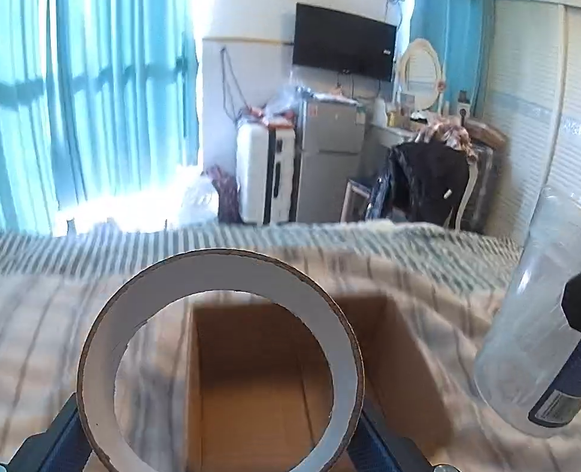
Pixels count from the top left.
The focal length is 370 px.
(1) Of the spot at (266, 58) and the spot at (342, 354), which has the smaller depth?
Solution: The spot at (342, 354)
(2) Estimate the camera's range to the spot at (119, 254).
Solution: 0.60 metres
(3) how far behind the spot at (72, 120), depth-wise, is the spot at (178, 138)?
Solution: 0.36 metres
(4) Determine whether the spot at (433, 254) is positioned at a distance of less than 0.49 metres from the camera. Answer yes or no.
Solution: No
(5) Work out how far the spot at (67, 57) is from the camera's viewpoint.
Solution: 1.81 metres
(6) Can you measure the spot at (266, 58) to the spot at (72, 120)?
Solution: 1.29 metres
